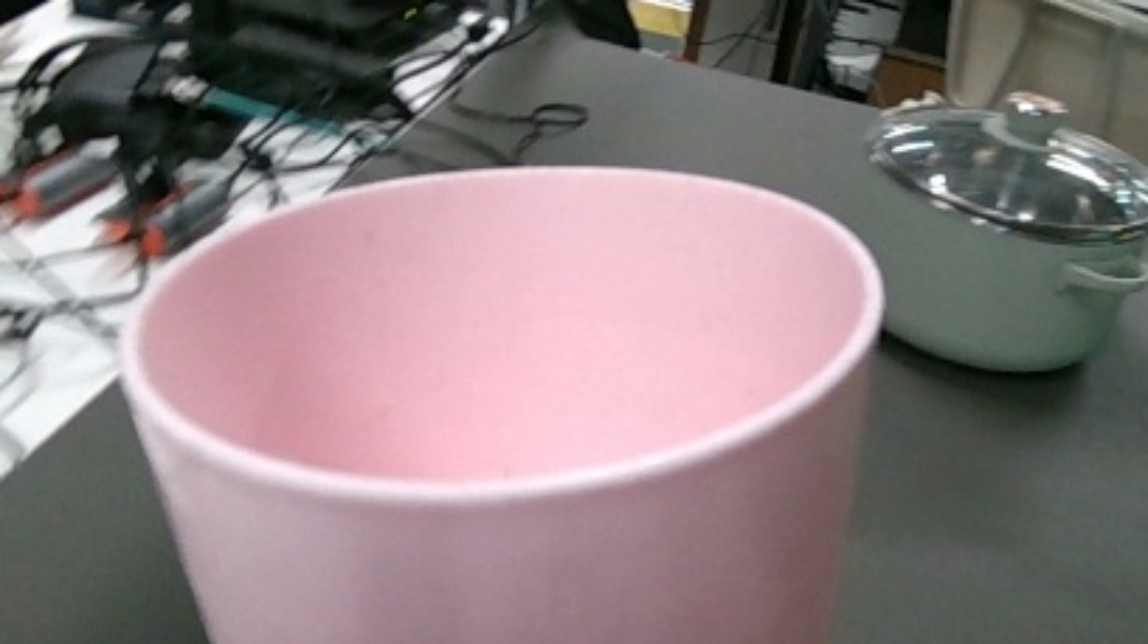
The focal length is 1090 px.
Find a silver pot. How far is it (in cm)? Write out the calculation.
Position in the image: (1005, 220)
Edges: (867, 214), (1143, 247)
Apparent size = √((1143 − 867)² + (247 − 214)²) = 278 px
Actual size ≈ 20.9 cm
Distance = focal length × actual size ÷ apparent size = 1090 × 20.9 ÷ 278 = 81.9 cm
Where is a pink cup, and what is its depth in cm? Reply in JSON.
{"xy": [499, 440], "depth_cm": 13.9}
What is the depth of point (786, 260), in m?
0.119
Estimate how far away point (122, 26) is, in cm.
122.0
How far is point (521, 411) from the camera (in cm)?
13.8
